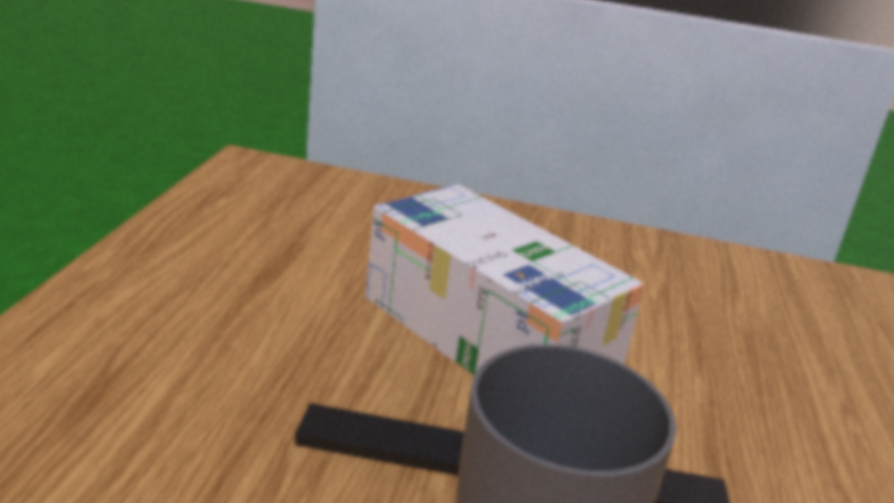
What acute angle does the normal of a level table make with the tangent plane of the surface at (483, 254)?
about 90°
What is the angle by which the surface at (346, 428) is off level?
about 0°
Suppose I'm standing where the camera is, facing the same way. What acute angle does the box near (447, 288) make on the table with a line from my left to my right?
about 47°
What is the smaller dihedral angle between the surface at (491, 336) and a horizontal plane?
about 90°
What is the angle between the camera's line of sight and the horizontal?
about 27°
